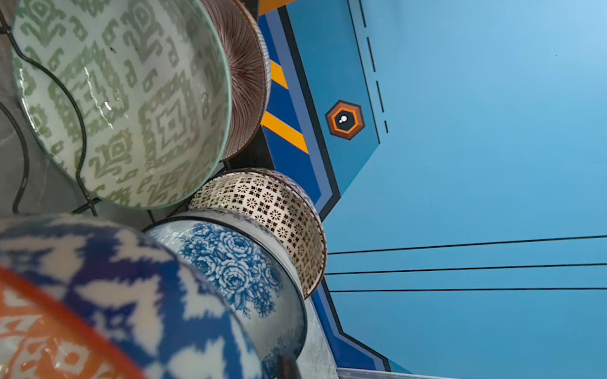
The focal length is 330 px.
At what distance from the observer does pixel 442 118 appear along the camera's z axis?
0.384 m

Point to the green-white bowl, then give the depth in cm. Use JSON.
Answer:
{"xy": [123, 74], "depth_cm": 19.4}

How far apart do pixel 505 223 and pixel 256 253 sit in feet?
1.099

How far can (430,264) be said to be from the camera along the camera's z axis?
48.2 cm

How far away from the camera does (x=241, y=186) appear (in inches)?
9.10

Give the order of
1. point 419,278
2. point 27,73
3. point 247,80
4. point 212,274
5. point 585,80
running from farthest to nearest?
point 419,278 > point 585,80 > point 212,274 > point 247,80 > point 27,73

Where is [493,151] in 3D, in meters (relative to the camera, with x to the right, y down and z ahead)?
(0.206, -0.039, 0.390)

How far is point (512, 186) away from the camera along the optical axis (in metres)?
0.403

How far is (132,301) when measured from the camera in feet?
0.167

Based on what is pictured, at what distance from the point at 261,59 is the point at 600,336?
541mm

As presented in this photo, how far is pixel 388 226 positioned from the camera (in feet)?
1.539

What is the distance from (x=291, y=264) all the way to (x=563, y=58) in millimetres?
324

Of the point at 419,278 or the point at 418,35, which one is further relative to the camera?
the point at 419,278

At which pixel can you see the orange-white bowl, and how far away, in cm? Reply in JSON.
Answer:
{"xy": [12, 358], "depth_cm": 9.4}

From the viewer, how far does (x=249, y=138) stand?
220mm

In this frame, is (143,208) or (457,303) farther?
(457,303)

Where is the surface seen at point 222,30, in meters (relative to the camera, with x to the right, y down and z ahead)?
(-0.050, -0.092, 0.199)

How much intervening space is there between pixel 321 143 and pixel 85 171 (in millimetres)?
296

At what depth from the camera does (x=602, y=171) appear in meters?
0.375
